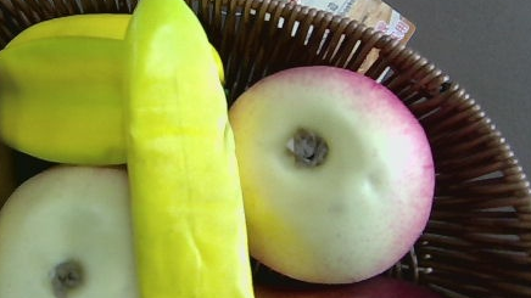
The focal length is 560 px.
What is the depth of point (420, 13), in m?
0.267
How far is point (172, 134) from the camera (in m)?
0.172
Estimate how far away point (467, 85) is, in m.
0.261
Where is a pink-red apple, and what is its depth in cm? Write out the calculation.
Pixel: (334, 155)
Opposite edges: (320, 66), (353, 281)
Span in pixels = sqrt((353 - 320)**2 + (281 - 66)**2) = 218 px
Physical span ~ 7.5 cm
Depth = focal length * physical span / span in pixels = 560 * 7.5 / 218 = 19.3 cm
